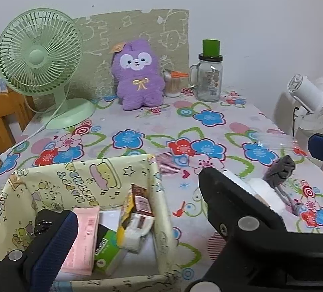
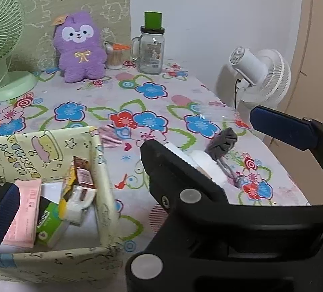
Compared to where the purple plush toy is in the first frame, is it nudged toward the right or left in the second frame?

left

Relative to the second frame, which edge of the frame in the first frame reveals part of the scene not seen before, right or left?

left

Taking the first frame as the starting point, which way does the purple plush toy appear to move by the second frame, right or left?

left

